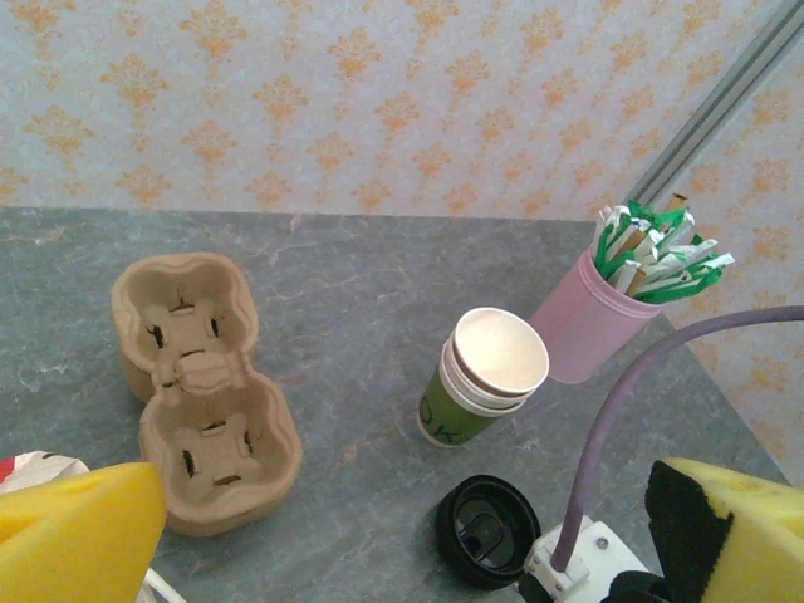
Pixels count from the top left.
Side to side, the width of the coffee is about 78 mm.
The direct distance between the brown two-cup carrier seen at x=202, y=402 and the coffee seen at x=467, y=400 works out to 215 mm.
